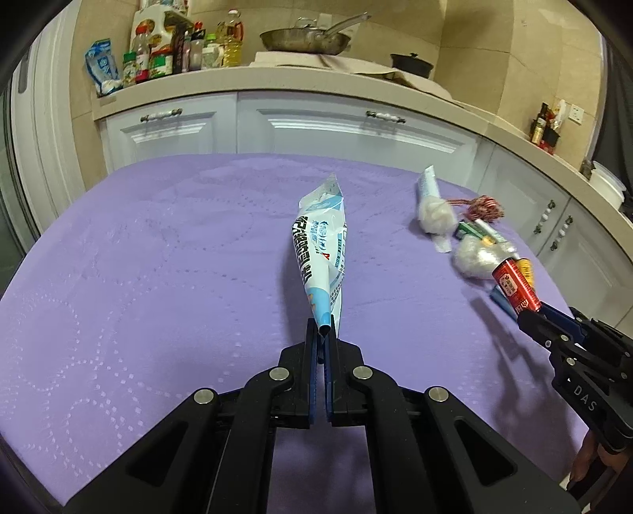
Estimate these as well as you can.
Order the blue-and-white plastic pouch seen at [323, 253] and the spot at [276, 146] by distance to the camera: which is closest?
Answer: The blue-and-white plastic pouch seen at [323, 253].
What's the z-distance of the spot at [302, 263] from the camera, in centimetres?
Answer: 12.9 cm.
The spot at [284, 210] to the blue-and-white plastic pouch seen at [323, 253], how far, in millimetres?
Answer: 142 mm.
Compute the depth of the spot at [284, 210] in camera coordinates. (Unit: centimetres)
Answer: 26.0 cm.
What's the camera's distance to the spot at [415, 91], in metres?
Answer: 0.500 m.
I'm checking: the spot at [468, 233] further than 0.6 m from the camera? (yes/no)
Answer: No.
